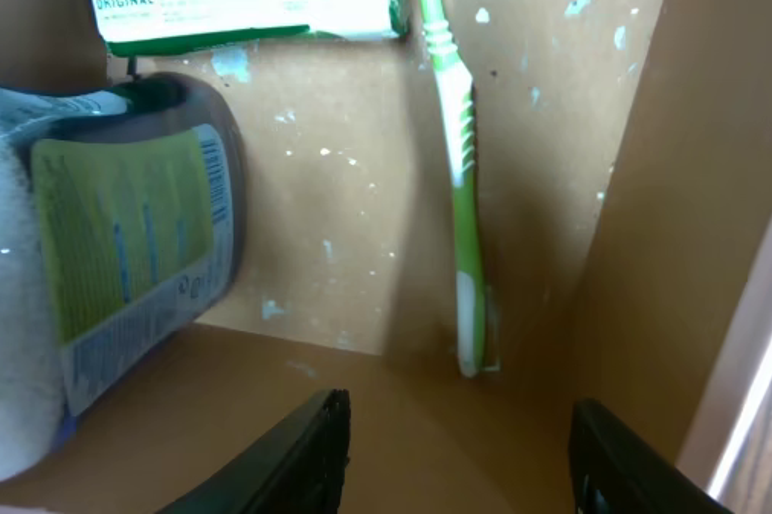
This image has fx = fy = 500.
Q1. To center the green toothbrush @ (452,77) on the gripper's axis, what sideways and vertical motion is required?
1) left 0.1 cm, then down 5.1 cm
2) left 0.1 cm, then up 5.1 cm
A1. 2

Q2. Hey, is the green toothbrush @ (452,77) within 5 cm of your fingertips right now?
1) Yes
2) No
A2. 2

